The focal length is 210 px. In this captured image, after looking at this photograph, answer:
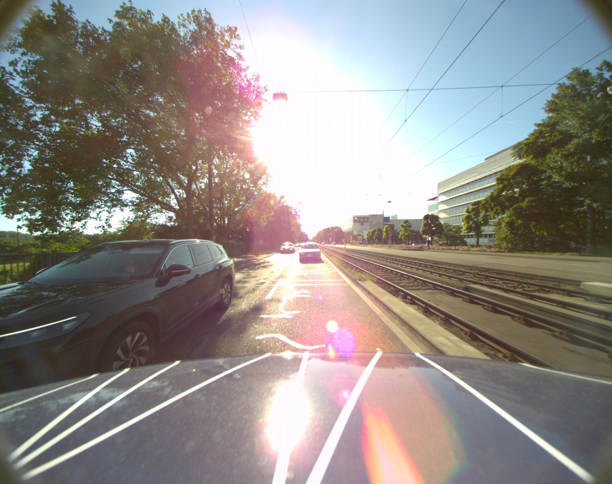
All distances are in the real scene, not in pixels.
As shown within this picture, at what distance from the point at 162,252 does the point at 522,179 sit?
31.2 m

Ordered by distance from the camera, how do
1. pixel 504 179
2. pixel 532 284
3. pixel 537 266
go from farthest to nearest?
pixel 504 179 > pixel 537 266 > pixel 532 284

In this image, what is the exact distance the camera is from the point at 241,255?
83.7 ft

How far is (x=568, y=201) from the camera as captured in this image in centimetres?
1753

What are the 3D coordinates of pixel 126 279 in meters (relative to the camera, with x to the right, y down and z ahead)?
(-3.35, 0.65, 3.99)

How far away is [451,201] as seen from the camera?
261ft

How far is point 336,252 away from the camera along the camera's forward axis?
32.8 meters

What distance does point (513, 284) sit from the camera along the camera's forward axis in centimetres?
758

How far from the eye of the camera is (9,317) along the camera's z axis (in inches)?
79.6

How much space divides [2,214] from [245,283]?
10.2m

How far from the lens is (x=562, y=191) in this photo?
16.5 metres

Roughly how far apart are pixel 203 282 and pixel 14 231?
1151 centimetres

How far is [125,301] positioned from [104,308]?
0.24 m

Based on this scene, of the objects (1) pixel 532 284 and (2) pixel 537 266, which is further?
(2) pixel 537 266

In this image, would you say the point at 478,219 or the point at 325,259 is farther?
the point at 478,219

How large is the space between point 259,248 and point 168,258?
106 feet

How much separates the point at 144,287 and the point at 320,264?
12.3 metres

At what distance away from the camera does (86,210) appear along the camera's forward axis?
1640 cm

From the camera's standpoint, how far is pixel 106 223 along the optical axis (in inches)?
650

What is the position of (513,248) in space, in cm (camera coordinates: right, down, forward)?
(3443, 67, 3591)

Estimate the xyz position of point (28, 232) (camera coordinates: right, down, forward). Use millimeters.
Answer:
(-11683, -492, 9003)

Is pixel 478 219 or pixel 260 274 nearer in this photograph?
pixel 260 274

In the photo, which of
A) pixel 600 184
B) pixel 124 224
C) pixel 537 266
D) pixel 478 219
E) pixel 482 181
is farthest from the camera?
pixel 482 181
